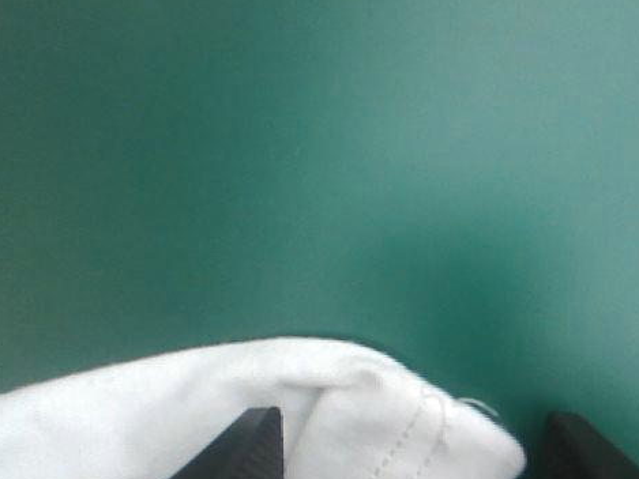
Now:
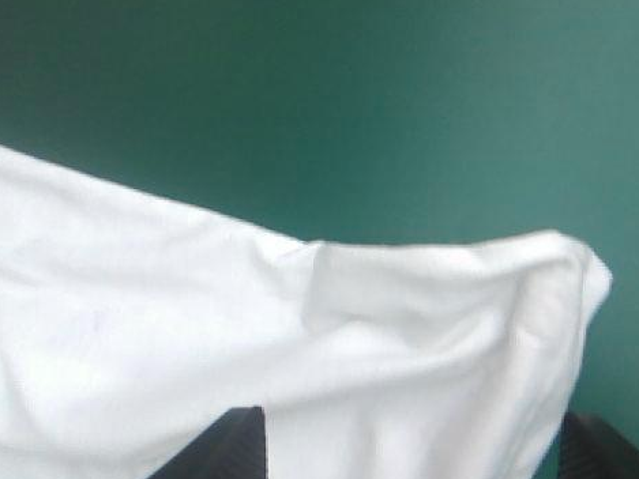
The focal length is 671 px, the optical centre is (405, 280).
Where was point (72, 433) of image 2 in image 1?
out of view
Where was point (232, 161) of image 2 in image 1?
[159, 22]
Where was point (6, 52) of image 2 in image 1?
out of view
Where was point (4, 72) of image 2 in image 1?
out of view
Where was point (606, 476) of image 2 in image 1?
on the gripper
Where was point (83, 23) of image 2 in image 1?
out of view
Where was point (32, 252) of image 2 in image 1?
out of view
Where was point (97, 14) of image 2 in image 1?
out of view
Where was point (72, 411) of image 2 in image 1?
out of view
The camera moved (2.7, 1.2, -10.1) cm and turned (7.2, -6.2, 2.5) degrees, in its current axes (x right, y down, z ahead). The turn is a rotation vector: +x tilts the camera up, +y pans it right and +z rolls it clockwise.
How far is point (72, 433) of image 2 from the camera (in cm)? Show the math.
Match in image 1: out of view, so can't triangulate
Depth ≈ 23.9 cm
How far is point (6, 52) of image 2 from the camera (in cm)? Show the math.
Match in image 1: out of view, so can't triangulate
Depth ≈ 26.4 cm
